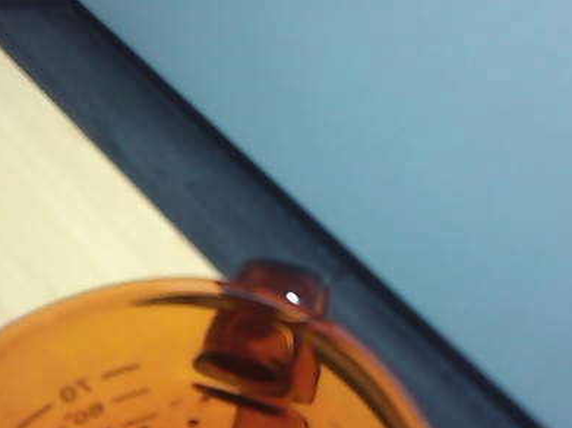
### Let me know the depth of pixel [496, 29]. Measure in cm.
146.9 centimetres.

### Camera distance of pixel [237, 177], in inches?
Pixel [237, 177] sits about 82.3 inches away.

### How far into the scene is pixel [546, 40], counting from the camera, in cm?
It's 140.7 centimetres away.

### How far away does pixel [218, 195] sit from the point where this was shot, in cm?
I'd say 198.5 centimetres.

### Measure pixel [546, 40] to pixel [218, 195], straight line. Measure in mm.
Straight line: 989 millimetres.

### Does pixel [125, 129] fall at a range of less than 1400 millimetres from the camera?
No.

